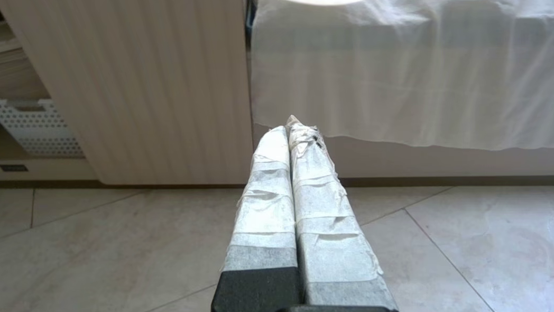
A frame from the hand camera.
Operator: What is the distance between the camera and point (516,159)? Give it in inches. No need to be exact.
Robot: 33
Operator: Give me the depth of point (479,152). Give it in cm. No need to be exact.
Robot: 82
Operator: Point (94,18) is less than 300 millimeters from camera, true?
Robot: nope
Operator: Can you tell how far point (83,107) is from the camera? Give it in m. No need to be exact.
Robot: 0.69
